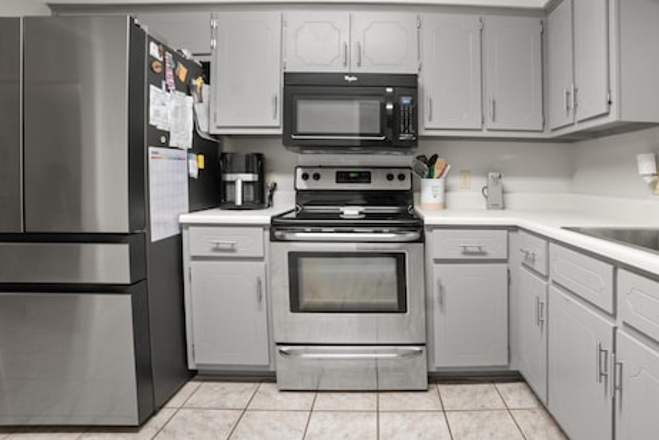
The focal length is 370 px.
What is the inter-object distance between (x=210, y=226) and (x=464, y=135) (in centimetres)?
162

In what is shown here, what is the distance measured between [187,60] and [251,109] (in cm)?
43

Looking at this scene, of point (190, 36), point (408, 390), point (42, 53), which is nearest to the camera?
point (42, 53)

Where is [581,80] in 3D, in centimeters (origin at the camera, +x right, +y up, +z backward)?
(132, 73, -169)

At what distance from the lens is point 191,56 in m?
2.22

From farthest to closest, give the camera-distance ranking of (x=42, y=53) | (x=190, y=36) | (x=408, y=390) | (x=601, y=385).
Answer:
(x=190, y=36) > (x=408, y=390) > (x=42, y=53) > (x=601, y=385)

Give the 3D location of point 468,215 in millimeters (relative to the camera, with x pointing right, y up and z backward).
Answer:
(822, 34, -2051)

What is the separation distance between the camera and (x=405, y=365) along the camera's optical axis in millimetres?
1942

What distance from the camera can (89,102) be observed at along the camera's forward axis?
5.51ft

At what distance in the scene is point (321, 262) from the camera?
199 centimetres

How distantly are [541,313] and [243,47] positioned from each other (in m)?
2.26

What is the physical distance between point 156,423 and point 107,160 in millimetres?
1222

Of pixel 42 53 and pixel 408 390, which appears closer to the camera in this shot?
pixel 42 53

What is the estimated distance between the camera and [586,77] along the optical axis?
164 cm

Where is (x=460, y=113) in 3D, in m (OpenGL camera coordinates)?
(0.84, 0.69, -2.20)

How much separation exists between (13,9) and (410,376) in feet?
10.0

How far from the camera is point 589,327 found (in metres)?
1.23

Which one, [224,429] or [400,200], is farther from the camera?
[400,200]

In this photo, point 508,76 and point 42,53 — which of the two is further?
point 508,76

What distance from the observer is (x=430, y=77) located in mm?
2184

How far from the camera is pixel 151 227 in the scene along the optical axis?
1.88 metres

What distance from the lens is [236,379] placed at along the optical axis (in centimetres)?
225

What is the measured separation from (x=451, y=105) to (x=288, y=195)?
4.19 ft
